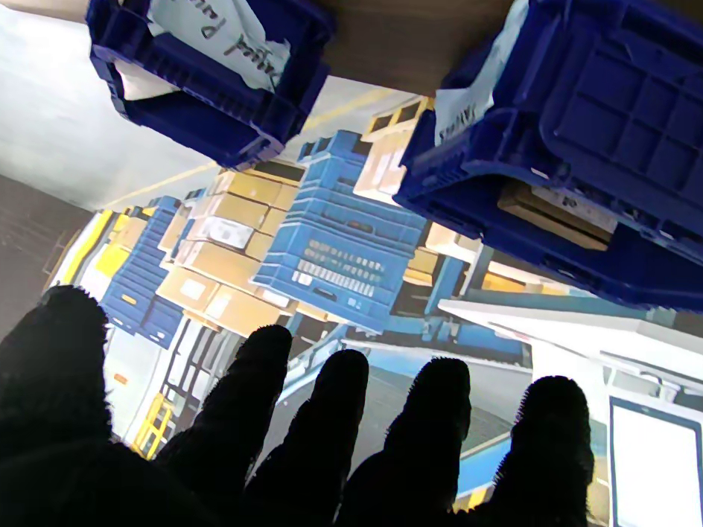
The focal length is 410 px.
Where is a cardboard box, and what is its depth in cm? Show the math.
Location: (552, 214)
Edge pixels: (504, 189), (610, 236)
Span in the image = sqrt((610 - 504)**2 + (236 - 189)**2) = 116 px
Real span ~ 10.6 cm
Distance = focal length * real span / span in the image = 410 * 10.6 / 116 = 37.5 cm
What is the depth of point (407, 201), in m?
0.408
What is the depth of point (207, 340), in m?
0.556
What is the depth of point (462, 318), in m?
0.478
